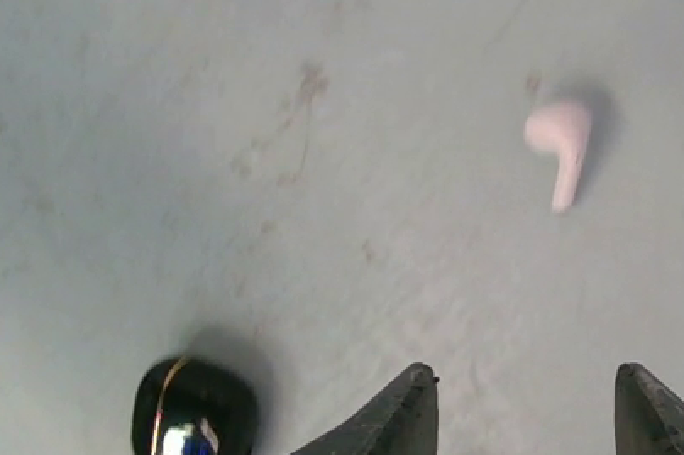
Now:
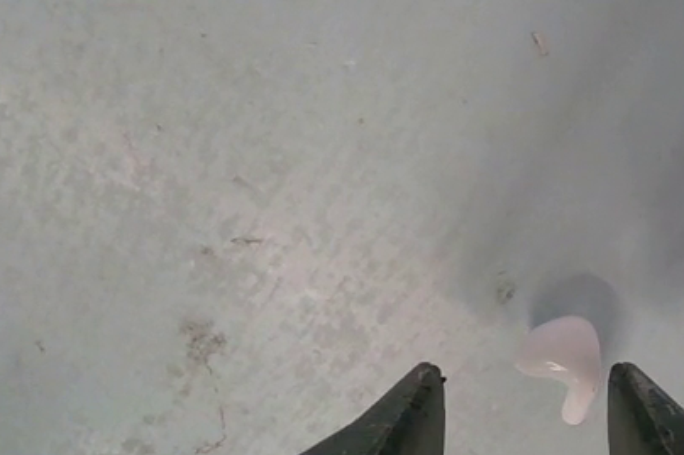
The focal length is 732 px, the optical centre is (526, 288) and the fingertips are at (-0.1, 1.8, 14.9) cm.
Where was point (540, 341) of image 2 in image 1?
[548, 114]
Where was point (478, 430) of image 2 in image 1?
[486, 205]
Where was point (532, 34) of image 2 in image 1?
out of view
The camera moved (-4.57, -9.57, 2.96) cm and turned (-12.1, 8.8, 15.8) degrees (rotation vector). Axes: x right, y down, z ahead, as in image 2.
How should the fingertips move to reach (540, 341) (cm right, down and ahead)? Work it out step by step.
Same point in image 1: (548, 114)
Lens distortion: small
Corrected for the turn = (548, 114) rotated by (12.1, -8.8, -15.8) degrees = (358, -46)
Parallax in y = -46 − 341 = -387 px
Pixels from centre = -46 − 288 = -334 px
Depth = (focal length × move down − pixels from centre × move ahead) ÷ parallax = (732 × (-9.57) − (-334) × 2.96) ÷ (-387) = (-7005.24 − (-988.64)) ÷ (-387) = -6016.6 ÷ (-387) = 15.5 cm
Right of the camera = (x − centre x) × depth ÷ focal length = (540 − 526) × 15.5 ÷ 732 = 0.3 cm
Down from the camera = (y − centre y) × depth ÷ focal length = (341 − 288) × 15.5 ÷ 732 = 1.1 cm
From the fingertips = (right, down, depth) − fingertips = (0.3, 1.1, 15.5) − (-0.1, 1.8, 14.9) = (0.4, -0.7, 0.6) cm
If I closed now, would that point be between the fingertips? maybe
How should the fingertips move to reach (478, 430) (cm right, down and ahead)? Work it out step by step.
Same point in image 1: (486, 205)
Lens distortion: small
Corrected for the turn = (486, 205) rotated by (12.1, -8.8, -15.8) degrees = (323, 71)
Parallax in y = 71 − 430 = -359 px
Pixels from centre = 71 − 288 = -217 px
Depth = (focal length × move down − pixels from centre × move ahead) ÷ parallax = (732 × (-9.57) − (-217) × 2.96) ÷ (-359) = (-7005.24 − (-642.32)) ÷ (-359) = -6362.92 ÷ (-359) = 17.7 cm
Right of the camera = (x − centre x) × depth ÷ focal length = (478 − 526) × 17.7 ÷ 732 = -1.2 cm
Down from the camera = (y − centre y) × depth ÷ focal length = (430 − 288) × 17.7 ÷ 732 = 3.4 cm
From the fingertips = (right, down, depth) − fingertips = (-1.2, 3.4, 17.7) − (-0.1, 1.8, 14.9) = (-1.1, 1.6, 2.8) cm
If I closed now, would that point be between the fingertips? no
